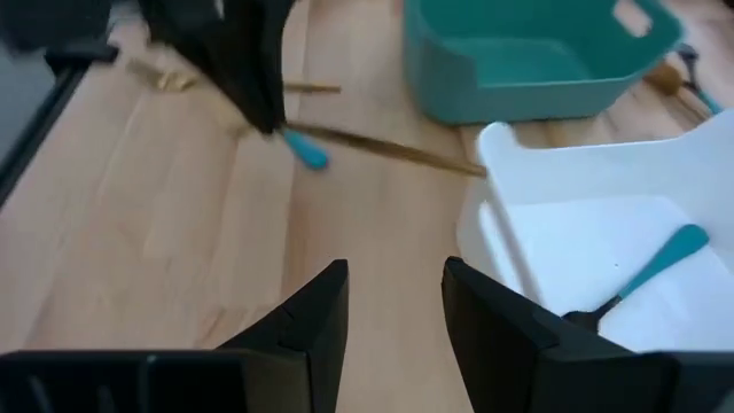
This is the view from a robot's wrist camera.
Q1. Does the blue-handled utensil seen at (686, 241) fall outside a 23 inches radius around the gripper's fingertips?
a: No
b: Yes
A1. a

Q2. Across the image, toward the white tray seen at (575, 211), which way does the blue-handled utensil seen at (686, 241) need to go? Left or right?
a: right
b: left
A2. b

Q3. Suppose the gripper extends 11 inches forward. Do the fingertips end up beyond the point level with the white tray seen at (575, 211)?
a: No
b: Yes
A3. b

